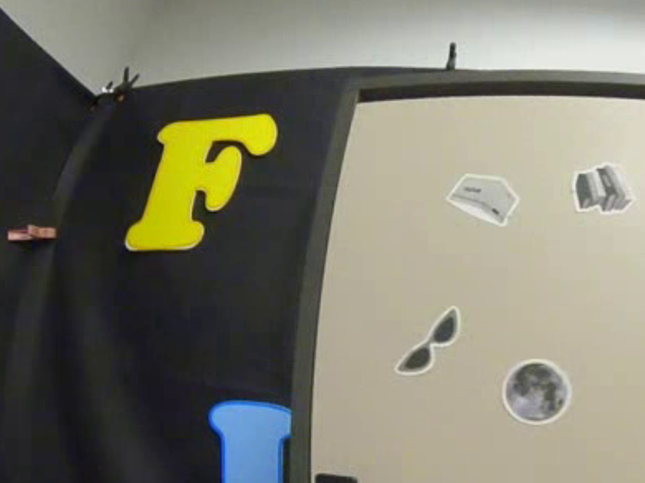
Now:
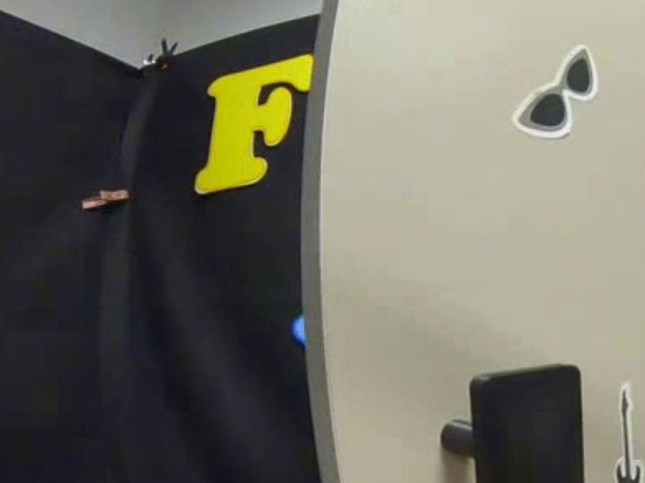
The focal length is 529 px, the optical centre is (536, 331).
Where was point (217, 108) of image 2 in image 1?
[163, 157]
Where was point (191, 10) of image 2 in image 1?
[163, 42]
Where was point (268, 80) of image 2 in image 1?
[221, 136]
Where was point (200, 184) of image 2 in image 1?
[131, 239]
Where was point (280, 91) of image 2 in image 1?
[231, 151]
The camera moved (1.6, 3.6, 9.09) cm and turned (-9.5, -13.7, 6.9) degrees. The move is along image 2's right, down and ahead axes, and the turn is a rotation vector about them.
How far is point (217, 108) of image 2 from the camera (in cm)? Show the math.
Match in image 1: (163, 157)
Lens distortion: too large to triangulate
Depth by eye: about 70.8 cm
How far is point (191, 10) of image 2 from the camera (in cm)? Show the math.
Match in image 1: (163, 42)
Lens distortion: too large to triangulate
Depth by eye: about 69.9 cm
